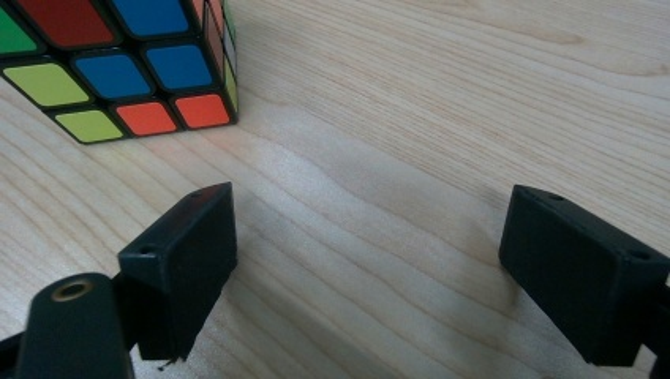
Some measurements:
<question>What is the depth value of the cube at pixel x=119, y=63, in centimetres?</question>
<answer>9.2 centimetres</answer>
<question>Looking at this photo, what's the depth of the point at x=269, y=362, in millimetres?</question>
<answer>88 millimetres</answer>
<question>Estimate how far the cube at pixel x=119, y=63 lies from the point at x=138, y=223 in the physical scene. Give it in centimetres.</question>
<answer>4.7 centimetres</answer>
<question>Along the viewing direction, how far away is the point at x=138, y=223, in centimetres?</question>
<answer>10.6 centimetres</answer>
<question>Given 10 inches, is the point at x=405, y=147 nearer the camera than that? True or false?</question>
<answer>true</answer>
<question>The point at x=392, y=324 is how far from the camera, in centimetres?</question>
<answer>9.2 centimetres</answer>
